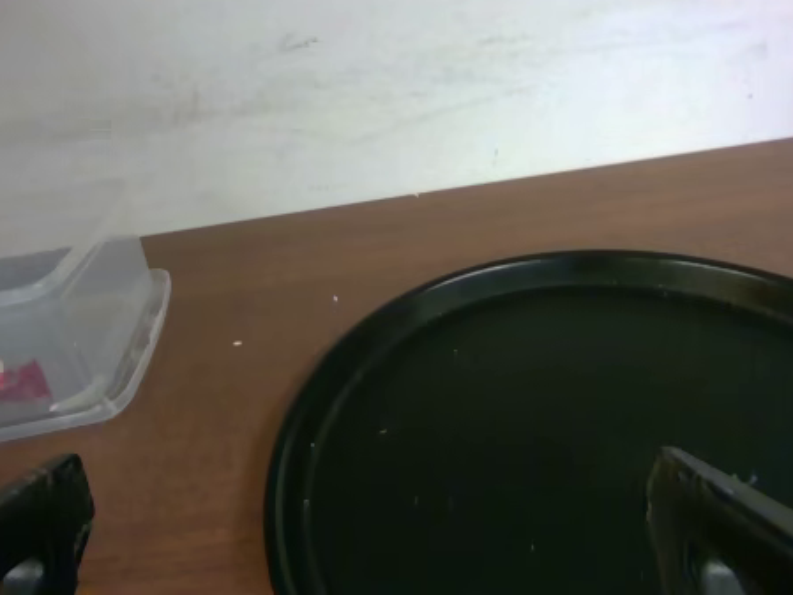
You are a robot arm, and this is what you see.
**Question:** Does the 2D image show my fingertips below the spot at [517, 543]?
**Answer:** No.

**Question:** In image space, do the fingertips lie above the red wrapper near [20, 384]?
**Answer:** No.

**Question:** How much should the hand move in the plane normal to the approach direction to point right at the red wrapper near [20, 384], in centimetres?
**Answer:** Left by 22.9 cm, down by 15.2 cm.

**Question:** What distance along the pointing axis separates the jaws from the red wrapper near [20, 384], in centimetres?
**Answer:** Roughly 23.1 cm.

